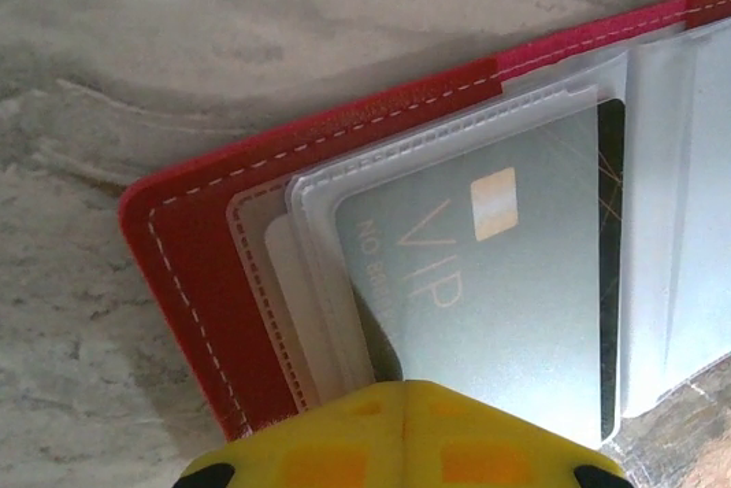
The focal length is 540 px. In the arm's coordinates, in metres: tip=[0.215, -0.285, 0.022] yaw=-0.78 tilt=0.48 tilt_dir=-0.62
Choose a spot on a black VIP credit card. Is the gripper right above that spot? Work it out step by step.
Black VIP credit card: at (481, 255)
Spot straight below the gripper: (376, 375)
Offset right in the image ≈ 0.016 m
Offset up in the image ≈ 0.025 m
Image right, in the arm's axes = (cos(yaw), sin(yaw)) = (cos(-0.78), sin(-0.78)) = (0.711, -0.703)
Image up, in the arm's axes = (-sin(yaw), cos(yaw)) = (0.703, 0.711)
Move = offset right · image right + offset up · image up = 0.016 · (0.711, -0.703) + 0.025 · (0.703, 0.711) = (0.029, 0.007) m
New position = tip + move = (0.215, -0.285) + (0.029, 0.007) = (0.244, -0.278) m
Length of the move = √(0.029² + 0.007²) = 0.030 m
Lined up (within 0.02 m)? 0.030 ≥ 0.02, so no
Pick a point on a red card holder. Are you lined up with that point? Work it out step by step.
Red card holder: at (207, 276)
Spot straight below the gripper: (376, 375)
Offset right in the image ≈ -0.028 m
Offset up in the image ≈ 0.031 m
Image right, in the arm's axes = (cos(yaw), sin(yaw)) = (cos(-0.78), sin(-0.78)) = (0.711, -0.703)
Image up, in the arm's axes = (-sin(yaw), cos(yaw)) = (0.703, 0.711)
Move = offset right · image right + offset up · image up = -0.028 · (0.711, -0.703) + 0.031 · (0.703, 0.711) = (0.002, 0.042) m
New position = tip + move = (0.215, -0.285) + (0.002, 0.042) = (0.217, -0.243) m
Length of the move = √(0.002² + 0.042²) = 0.042 m
Lined up (within 0.02 m)? 0.042 ≥ 0.02, so no
